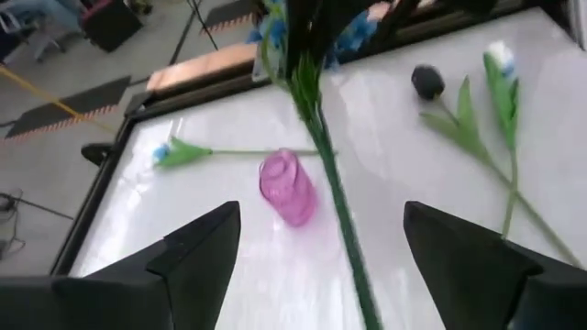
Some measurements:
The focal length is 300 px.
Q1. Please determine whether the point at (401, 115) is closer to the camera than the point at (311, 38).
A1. No.

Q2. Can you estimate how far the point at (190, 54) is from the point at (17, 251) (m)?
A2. 1.91 meters.

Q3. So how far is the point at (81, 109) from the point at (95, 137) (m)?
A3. 0.62 meters.

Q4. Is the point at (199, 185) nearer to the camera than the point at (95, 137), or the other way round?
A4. The point at (199, 185).

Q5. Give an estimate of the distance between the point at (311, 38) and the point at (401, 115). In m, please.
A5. 0.24 meters.

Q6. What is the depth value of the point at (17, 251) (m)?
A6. 1.94 meters.

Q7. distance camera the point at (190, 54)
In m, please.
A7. 2.60 meters.

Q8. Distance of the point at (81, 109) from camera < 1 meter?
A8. No.

